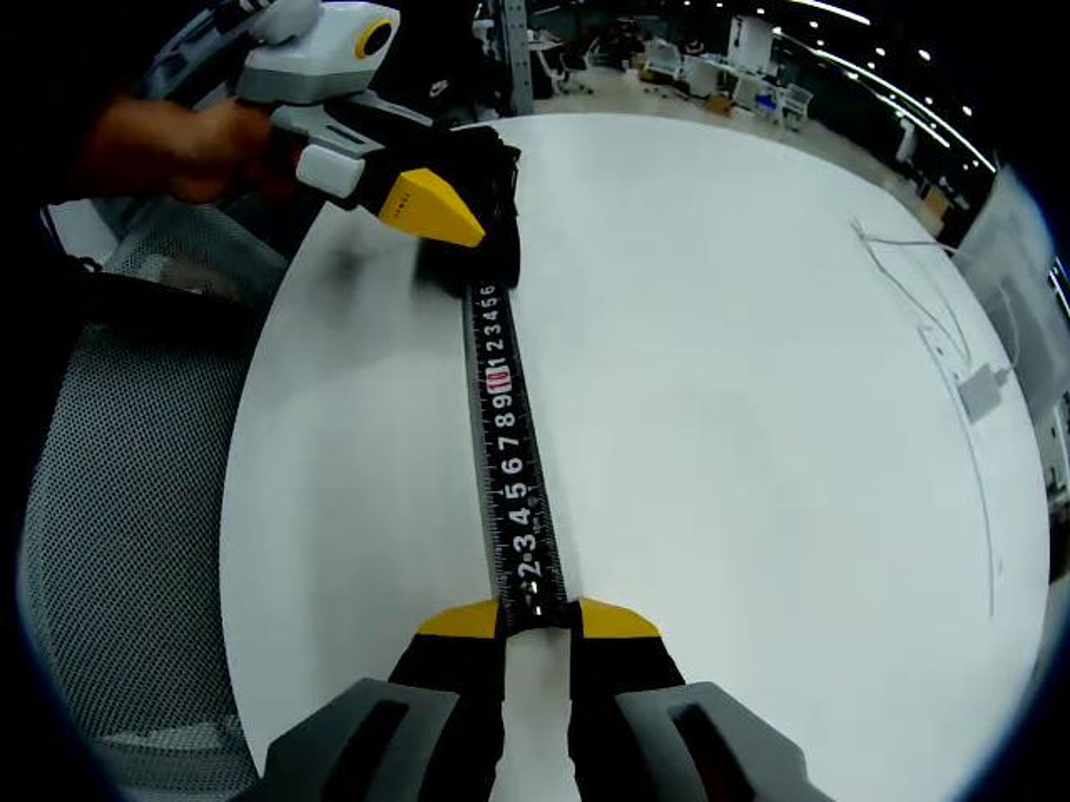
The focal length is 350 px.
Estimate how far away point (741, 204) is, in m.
0.234
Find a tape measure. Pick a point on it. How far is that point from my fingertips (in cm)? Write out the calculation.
Where the fingertips would meet: pixel (550, 586), depth ≈ 12.5 cm
Tape measure: pixel (519, 525), depth ≈ 11.6 cm
Forward = object depth - fingertip depth = 11.6 - 12.5 = -0.9 cm
Right of the fingertips ≈ -1.1 cm
Down from the fingertips ≈ -2.8 cm
Distance = √(forward² + right² + down²) = √((-0.9)² + (-1.1)² + (-2.8)²) = 3.1 cm
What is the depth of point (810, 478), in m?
0.139
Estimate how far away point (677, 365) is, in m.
0.167
